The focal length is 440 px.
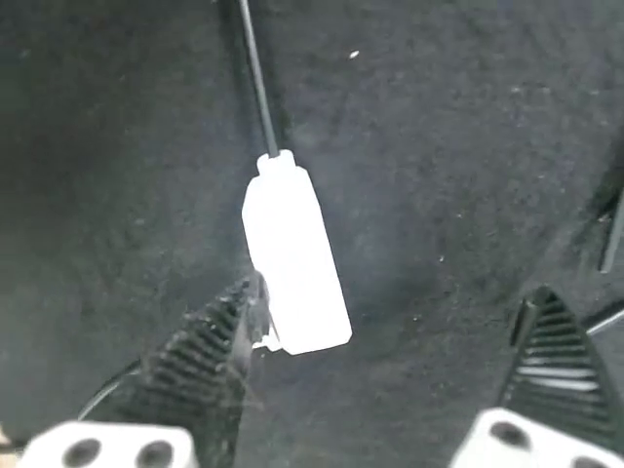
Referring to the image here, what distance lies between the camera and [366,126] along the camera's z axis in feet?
0.416

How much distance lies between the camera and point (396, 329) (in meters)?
0.161

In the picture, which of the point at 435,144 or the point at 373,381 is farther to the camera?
the point at 373,381

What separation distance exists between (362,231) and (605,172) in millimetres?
75

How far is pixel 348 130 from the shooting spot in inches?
5.00

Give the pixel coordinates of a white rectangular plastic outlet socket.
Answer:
(292, 258)

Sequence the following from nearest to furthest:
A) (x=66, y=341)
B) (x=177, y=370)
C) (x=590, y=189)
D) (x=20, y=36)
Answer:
(x=177, y=370), (x=20, y=36), (x=590, y=189), (x=66, y=341)

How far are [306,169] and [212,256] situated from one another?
0.043 metres

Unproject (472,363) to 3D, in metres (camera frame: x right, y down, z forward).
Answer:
(0.063, 0.052, 0.169)

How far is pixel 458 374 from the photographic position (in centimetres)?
17.2

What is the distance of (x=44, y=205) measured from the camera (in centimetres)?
13.5

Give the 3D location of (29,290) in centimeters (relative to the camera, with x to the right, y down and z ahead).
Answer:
(-9.2, 2.1, 14.8)

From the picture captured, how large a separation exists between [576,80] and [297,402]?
0.145 metres

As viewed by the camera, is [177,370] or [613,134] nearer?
[177,370]

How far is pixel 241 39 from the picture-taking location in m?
0.115

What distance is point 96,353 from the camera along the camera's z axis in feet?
0.526

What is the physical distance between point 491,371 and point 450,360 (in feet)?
0.059

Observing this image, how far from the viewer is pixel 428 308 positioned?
157 millimetres
